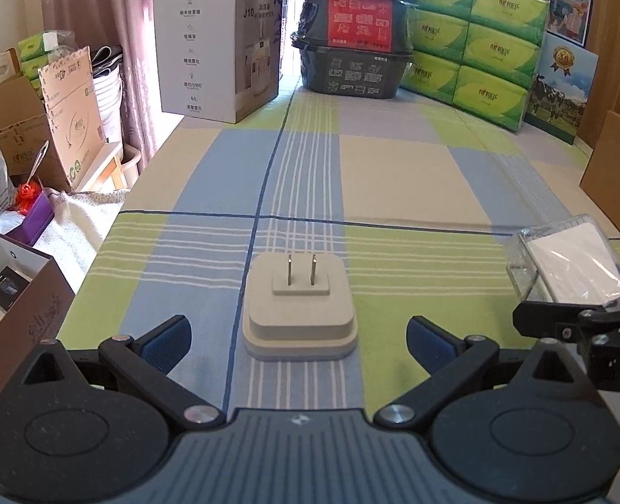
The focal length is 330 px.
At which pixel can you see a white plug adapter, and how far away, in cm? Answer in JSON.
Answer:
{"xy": [301, 311], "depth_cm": 17.1}

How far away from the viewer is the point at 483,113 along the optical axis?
49.2cm

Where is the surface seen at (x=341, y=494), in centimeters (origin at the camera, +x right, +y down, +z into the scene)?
(0.5, 3.8, 4.2)

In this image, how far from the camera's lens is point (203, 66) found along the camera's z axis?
35.3 cm

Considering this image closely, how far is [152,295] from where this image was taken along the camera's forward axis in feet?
0.663

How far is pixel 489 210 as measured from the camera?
30.1 cm

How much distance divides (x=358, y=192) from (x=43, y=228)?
2.488 ft

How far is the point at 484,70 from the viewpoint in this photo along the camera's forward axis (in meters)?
0.449

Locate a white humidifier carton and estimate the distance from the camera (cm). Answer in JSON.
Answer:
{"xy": [221, 49], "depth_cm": 33.1}

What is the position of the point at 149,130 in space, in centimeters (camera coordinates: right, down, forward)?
(-72.8, -54.7, 132.2)

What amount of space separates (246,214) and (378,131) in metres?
0.235

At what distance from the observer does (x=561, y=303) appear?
124mm

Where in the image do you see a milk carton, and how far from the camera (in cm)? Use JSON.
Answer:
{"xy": [562, 87], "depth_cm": 44.4}

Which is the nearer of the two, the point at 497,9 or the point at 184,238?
the point at 184,238

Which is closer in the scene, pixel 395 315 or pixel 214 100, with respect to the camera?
pixel 395 315

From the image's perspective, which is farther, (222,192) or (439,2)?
(439,2)

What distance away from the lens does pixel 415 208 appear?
0.962ft

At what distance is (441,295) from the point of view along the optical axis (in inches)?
8.69

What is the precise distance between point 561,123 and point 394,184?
47.9 centimetres
